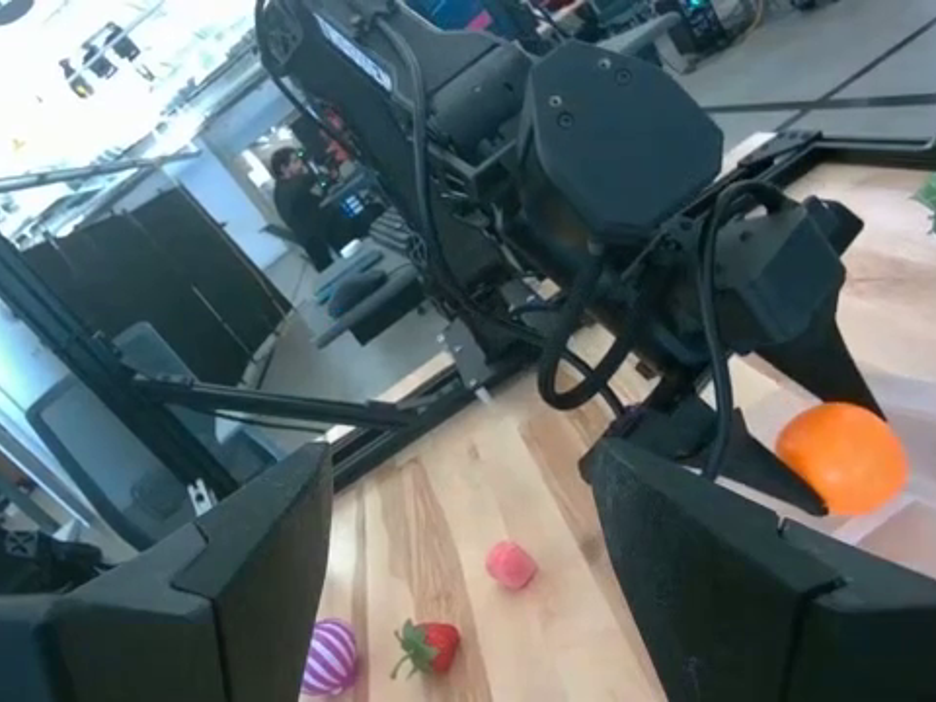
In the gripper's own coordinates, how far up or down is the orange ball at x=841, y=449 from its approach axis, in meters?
Down 0.087 m

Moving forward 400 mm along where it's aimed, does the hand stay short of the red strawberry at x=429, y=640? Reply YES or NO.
NO

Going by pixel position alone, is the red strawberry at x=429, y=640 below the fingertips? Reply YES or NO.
YES

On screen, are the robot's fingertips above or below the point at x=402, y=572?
Above

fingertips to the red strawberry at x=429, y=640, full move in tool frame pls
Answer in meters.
Right 0.006 m; down 0.264 m; forward 0.225 m

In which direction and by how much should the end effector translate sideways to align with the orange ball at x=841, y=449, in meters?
Right 0.192 m

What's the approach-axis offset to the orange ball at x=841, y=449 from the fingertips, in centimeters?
16.1 cm

